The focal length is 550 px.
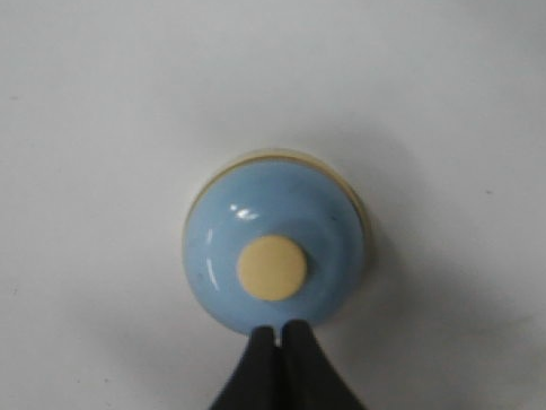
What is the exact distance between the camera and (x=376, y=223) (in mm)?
195

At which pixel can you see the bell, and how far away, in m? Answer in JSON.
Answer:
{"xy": [274, 254], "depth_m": 0.153}

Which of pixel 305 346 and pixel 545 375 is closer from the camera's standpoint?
pixel 305 346

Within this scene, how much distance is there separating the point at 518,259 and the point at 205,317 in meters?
0.113

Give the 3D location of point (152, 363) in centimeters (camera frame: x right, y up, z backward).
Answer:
(-4.4, -5.8, -20.4)

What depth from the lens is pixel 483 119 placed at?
189 millimetres

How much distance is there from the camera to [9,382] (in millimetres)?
205

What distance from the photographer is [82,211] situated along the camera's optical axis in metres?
0.195

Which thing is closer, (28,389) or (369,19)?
(369,19)

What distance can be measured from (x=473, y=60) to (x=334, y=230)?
7.7 centimetres

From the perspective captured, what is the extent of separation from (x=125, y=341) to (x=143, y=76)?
0.310 ft

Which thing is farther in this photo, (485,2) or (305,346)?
(485,2)

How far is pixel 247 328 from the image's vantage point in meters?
0.170

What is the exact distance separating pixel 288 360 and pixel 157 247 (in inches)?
4.32

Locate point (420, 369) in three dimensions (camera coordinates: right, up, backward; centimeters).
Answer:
(5.4, -6.1, -20.4)

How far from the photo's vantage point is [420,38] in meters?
0.185

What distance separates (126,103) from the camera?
0.622 ft

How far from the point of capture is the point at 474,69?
18.7cm
